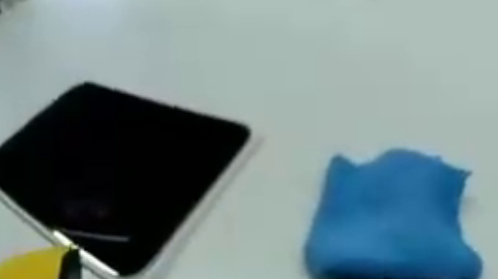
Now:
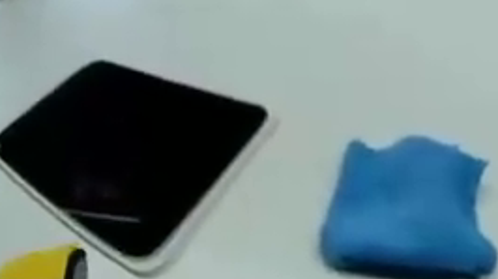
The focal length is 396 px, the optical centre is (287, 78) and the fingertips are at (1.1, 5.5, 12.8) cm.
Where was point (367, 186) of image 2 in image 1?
[351, 200]
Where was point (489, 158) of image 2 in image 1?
[472, 168]
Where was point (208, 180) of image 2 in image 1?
[194, 198]
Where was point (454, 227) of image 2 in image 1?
[437, 238]
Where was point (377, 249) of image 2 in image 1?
[361, 262]
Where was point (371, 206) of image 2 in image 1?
[355, 220]
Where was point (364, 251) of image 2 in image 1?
[348, 265]
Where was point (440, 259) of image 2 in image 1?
[425, 270]
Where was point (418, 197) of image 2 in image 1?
[400, 209]
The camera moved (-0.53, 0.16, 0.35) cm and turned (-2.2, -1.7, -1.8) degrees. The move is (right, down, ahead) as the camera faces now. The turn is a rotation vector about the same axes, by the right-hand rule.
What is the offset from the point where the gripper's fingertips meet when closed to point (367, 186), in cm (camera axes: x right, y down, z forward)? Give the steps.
Same point in image 1: (351, 200)
Lens distortion: small
Without the rotation = (351, 200) rotated by (2.2, 1.7, 1.8) degrees = (359, 186)
Parallax in x = 359 - 367 = -8 px, too small to triangulate
Estimated depth ~ 23.4 cm
Right of the camera ~ 5.0 cm
Down from the camera ~ 6.7 cm
Offset = (right, down, depth) - fingertips = (5.0, 6.7, 23.4) - (1.1, 5.5, 12.8) = (3.9, 1.2, 10.6) cm
Is that point where the fingertips would close? no
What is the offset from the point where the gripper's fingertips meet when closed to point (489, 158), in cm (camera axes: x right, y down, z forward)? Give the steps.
Same point in image 1: (472, 168)
Lens distortion: too large to triangulate
Estimated depth ~ 25.6 cm
Right of the camera ~ 14.7 cm
Down from the camera ~ 5.8 cm
Offset = (right, down, depth) - fingertips = (14.7, 5.8, 25.6) - (1.1, 5.5, 12.8) = (13.6, 0.3, 12.8) cm
Is that point where the fingertips would close? no
